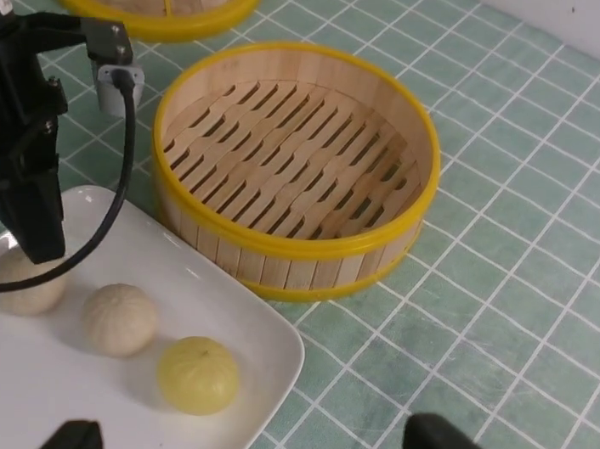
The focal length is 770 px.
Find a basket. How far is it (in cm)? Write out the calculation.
Position in the image: (297, 143)
Endpoints: (177, 79), (409, 246)
Size in pixels = √((409 - 177)² + (246 - 79)²) = 286 px
True size ≈ 22.9 cm
Depth = focal length · true size / size in pixels = 770 · 22.9 / 286 = 61.7 cm
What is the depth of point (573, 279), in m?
0.62
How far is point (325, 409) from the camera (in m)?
0.53
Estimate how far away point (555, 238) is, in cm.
64.1
